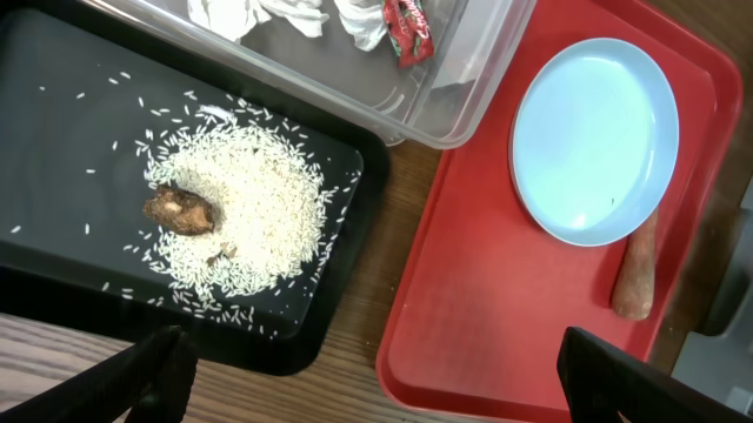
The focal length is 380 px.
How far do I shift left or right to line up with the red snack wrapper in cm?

right: 2.2

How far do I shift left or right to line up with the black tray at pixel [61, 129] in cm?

left: 20.6

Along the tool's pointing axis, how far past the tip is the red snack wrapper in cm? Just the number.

22.3

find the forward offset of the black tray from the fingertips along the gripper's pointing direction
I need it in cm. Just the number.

17.5

